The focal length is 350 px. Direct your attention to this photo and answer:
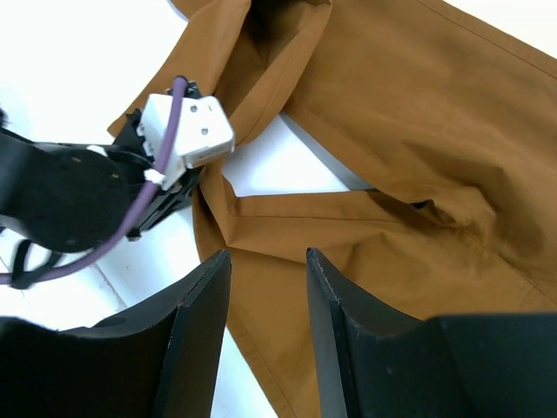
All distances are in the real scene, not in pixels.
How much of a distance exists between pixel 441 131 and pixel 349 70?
13.6cm

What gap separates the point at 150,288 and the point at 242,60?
0.934 ft

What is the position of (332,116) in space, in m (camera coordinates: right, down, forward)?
(0.056, -0.104, 0.375)

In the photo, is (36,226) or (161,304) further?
(36,226)

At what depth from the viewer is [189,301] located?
0.290 ft

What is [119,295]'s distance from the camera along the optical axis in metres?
0.400

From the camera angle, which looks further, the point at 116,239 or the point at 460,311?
the point at 460,311

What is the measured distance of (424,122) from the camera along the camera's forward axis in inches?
13.47

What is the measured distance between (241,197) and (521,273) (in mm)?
272

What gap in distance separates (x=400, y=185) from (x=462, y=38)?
0.199 metres

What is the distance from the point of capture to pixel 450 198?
0.289 metres

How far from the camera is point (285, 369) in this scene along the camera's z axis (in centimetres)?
33.5

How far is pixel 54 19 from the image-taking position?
536mm

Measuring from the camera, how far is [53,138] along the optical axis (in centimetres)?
47.9

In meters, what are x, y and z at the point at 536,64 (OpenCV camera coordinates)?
(0.264, -0.151, 0.351)

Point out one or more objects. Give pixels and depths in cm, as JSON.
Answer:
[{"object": "cloth", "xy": [409, 114], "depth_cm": 35.5}]

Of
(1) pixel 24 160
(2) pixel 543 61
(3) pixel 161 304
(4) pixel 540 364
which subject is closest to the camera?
(4) pixel 540 364

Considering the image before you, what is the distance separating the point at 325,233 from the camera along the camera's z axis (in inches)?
13.49
